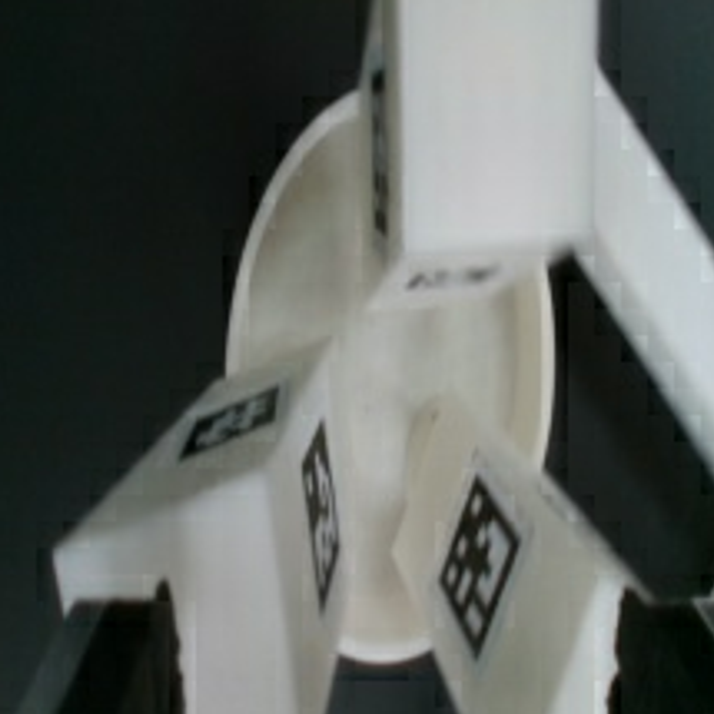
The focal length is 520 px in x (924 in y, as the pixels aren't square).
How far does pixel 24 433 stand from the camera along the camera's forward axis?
17.8cm

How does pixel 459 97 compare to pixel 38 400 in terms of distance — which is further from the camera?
pixel 38 400

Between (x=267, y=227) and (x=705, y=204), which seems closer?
(x=267, y=227)

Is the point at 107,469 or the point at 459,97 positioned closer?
the point at 459,97

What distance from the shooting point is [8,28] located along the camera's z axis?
0.534 ft

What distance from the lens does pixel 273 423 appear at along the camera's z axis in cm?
10.5

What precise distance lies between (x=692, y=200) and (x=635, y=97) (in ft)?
0.107

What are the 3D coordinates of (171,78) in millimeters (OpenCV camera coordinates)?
(-60, -51, 170)

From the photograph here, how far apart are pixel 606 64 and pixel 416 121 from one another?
0.129 meters

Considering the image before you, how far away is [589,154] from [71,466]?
6.68 inches

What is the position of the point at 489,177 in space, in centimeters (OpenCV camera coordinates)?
(2.4, -1.8, 9.3)

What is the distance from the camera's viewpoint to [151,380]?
7.13 inches

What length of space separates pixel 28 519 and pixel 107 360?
42 mm

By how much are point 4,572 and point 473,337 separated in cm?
16.9

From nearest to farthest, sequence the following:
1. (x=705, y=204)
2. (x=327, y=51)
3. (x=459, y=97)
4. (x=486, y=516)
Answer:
(x=459, y=97) → (x=486, y=516) → (x=327, y=51) → (x=705, y=204)

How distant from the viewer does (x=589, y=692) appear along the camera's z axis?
107 mm

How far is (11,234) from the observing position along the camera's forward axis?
17.0 centimetres

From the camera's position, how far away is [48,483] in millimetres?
181

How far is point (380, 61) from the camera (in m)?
0.113

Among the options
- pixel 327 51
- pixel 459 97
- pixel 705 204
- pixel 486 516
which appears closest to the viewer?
pixel 459 97

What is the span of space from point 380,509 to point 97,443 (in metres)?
0.098

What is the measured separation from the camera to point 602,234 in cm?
16.0

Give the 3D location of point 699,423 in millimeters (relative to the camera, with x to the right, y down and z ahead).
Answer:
(123, 13, 189)
